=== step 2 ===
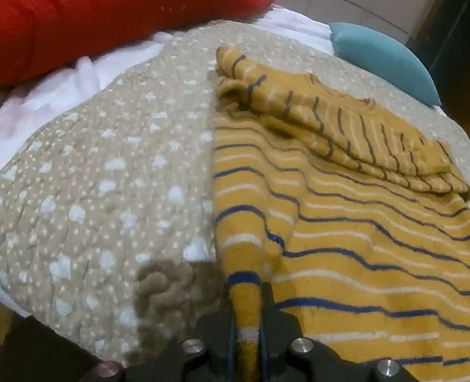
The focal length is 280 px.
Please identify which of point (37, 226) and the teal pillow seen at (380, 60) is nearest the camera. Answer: point (37, 226)
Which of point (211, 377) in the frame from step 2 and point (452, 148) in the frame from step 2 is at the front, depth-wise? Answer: point (211, 377) in the frame from step 2
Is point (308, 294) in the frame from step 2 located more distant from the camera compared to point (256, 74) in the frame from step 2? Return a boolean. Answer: False
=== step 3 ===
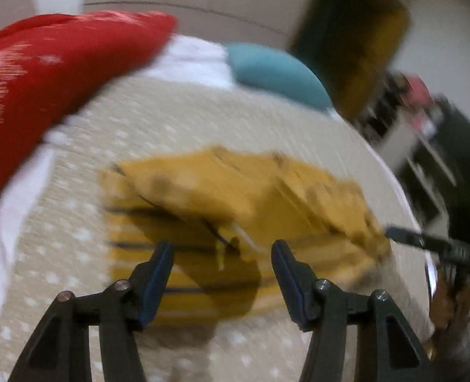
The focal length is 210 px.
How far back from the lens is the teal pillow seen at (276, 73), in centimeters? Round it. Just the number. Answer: 61
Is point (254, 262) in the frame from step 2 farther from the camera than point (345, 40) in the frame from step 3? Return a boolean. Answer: False
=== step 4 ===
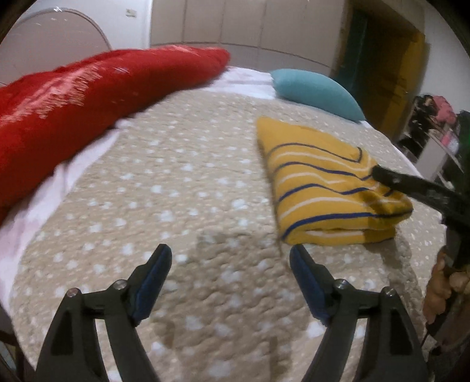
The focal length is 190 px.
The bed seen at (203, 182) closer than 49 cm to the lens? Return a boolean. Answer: True
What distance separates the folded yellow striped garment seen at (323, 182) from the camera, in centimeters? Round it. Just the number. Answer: 20
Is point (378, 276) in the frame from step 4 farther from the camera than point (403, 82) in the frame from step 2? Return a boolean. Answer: False
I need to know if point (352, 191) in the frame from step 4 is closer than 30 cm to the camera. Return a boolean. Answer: True
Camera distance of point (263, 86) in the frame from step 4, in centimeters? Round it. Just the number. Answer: 78
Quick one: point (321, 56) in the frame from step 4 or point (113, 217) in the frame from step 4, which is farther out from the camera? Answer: point (321, 56) in the frame from step 4
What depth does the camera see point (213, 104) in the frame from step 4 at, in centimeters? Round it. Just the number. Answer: 45
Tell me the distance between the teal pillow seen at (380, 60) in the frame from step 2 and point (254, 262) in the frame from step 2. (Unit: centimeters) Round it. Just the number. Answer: 86
